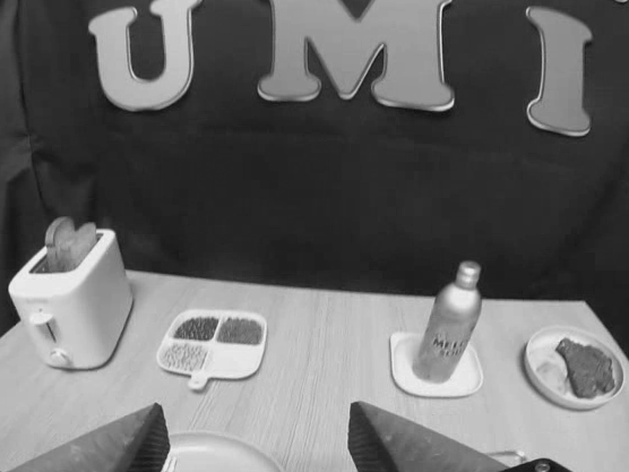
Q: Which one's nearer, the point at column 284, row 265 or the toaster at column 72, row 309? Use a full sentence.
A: Between the point at column 284, row 265 and the toaster at column 72, row 309, the one that comes first in depth is the toaster at column 72, row 309.
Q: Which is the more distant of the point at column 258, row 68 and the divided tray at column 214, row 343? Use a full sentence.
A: Of the point at column 258, row 68 and the divided tray at column 214, row 343, the one farther from the camera is the point at column 258, row 68.
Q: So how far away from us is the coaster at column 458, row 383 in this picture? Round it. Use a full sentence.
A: The z-distance from the camera to the coaster at column 458, row 383 is 46 centimetres.
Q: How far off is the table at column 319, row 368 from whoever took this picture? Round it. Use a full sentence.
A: The depth at the table at column 319, row 368 is 50 centimetres.
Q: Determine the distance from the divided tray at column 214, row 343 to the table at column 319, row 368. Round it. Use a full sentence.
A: From the divided tray at column 214, row 343 to the table at column 319, row 368 it is 16 centimetres.
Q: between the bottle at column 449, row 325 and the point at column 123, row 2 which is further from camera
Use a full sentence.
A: As for the bottle at column 449, row 325 and the point at column 123, row 2, the farther away is the point at column 123, row 2.
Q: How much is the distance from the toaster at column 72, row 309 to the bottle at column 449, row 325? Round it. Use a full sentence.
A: Going straight from the toaster at column 72, row 309 to the bottle at column 449, row 325 covers 47 centimetres.
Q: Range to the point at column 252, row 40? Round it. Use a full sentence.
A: Relative to the camera, the point at column 252, row 40 sits at a depth of 60 centimetres.
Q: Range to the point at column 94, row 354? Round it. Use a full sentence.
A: The range from the camera to the point at column 94, row 354 is 43 centimetres.
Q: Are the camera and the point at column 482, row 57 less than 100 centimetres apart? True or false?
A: True.
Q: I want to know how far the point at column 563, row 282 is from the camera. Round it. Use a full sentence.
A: From the viewpoint of this photo, the point at column 563, row 282 is 70 centimetres away.
